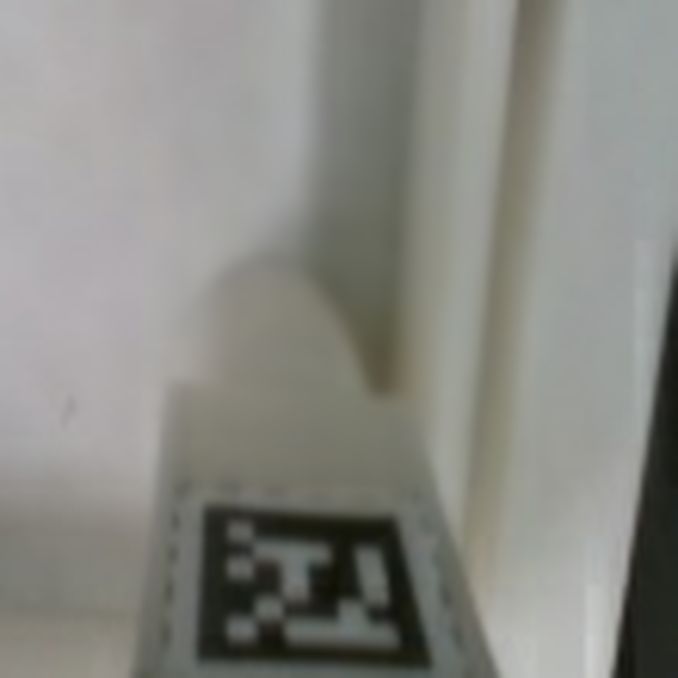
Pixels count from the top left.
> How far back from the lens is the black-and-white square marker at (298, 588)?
93 millimetres.
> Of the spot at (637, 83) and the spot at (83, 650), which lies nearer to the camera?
The spot at (637, 83).
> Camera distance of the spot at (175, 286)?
153 millimetres.
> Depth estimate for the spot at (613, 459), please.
140 millimetres.
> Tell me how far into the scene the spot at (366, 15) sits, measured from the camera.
151 millimetres.
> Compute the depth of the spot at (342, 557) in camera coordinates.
97 millimetres.
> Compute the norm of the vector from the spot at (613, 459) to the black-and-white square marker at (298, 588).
64 millimetres.
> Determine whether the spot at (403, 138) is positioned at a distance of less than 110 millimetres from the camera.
No.
